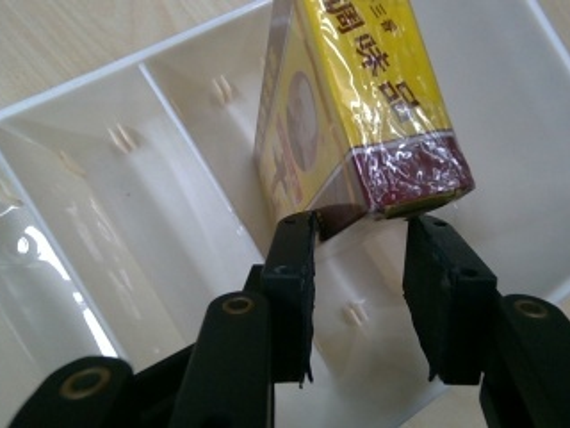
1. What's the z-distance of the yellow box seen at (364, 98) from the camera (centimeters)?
7.0 cm
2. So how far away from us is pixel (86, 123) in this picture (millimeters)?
163 mm
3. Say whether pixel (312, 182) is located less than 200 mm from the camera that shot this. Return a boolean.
true
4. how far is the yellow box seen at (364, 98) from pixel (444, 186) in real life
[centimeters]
2.2 cm
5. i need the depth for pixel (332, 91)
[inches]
2.8 in
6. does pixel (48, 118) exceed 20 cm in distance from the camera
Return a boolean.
false
